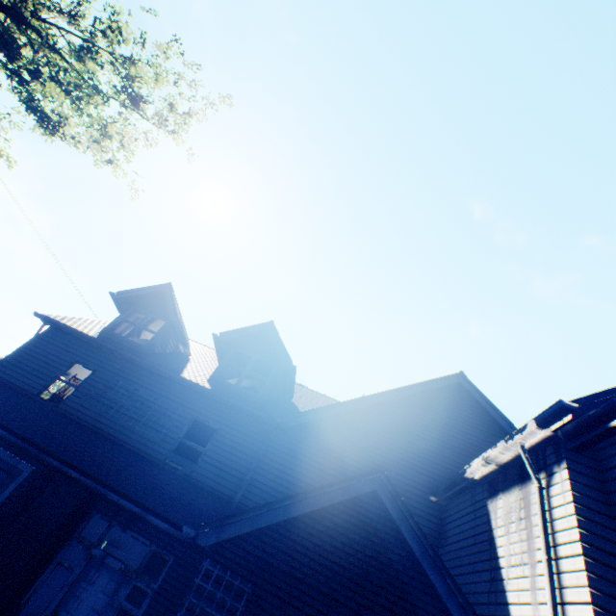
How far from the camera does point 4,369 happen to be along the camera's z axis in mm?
10539

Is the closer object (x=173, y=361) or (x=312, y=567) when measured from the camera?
(x=312, y=567)

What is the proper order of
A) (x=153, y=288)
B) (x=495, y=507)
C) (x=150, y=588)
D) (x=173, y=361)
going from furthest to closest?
1. (x=153, y=288)
2. (x=173, y=361)
3. (x=150, y=588)
4. (x=495, y=507)

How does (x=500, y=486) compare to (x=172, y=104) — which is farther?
(x=172, y=104)

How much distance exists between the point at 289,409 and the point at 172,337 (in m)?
6.01

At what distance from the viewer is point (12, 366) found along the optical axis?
10633 millimetres

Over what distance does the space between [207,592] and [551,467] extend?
20.5 feet

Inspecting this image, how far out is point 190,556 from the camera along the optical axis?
756 cm

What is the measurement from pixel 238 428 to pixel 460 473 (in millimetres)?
6367

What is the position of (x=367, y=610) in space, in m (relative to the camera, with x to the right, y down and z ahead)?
(1.03, 5.26, 5.36)

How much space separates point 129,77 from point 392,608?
18315mm

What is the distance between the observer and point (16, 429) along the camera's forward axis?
811 centimetres

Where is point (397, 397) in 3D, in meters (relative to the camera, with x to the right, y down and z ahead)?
(3.07, 3.10, 10.61)

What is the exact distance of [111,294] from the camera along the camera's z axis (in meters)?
12.7

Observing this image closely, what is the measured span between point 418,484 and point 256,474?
4.78 metres

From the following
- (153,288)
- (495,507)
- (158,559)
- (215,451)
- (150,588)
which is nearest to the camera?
(495,507)

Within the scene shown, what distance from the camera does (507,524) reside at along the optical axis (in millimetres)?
5770

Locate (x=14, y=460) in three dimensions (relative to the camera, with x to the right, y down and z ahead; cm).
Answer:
(-824, 429, 866)

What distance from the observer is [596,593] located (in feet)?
12.6

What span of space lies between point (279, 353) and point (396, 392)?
4.39 meters

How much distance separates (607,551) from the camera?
414 centimetres

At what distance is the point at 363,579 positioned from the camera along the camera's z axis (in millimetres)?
5633

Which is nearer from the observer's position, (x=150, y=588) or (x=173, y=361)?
(x=150, y=588)
